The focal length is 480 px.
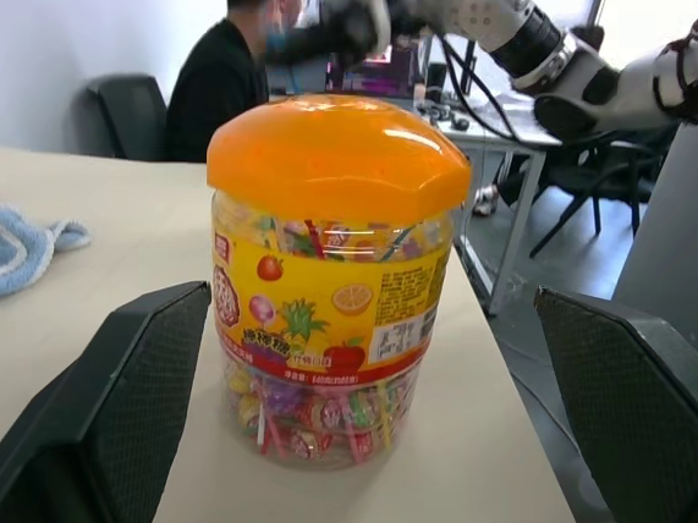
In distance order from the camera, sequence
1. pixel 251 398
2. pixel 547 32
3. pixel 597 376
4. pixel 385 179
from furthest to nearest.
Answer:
pixel 547 32 → pixel 251 398 → pixel 385 179 → pixel 597 376

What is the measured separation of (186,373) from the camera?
85 mm

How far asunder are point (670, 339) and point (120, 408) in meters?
0.078

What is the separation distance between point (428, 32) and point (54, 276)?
0.423 meters

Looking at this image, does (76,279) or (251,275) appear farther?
(76,279)

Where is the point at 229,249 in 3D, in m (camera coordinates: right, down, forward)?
(-0.053, -0.005, 0.212)

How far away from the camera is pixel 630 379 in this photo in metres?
0.070

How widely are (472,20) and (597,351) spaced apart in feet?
1.292

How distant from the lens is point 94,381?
0.198 ft

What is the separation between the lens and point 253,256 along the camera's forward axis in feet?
0.668

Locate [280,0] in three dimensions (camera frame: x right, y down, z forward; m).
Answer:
(-0.137, -0.523, 0.958)

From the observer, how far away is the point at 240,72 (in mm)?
961

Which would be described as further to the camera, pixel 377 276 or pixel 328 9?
pixel 328 9

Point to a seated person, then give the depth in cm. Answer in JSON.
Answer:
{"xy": [235, 72], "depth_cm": 95.7}

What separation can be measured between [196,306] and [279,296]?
118 millimetres

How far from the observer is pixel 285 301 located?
0.208 metres

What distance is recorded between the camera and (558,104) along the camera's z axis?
42.8 cm

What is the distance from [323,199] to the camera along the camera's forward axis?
0.184 m

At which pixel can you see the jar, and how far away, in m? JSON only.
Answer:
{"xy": [331, 269], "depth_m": 0.197}
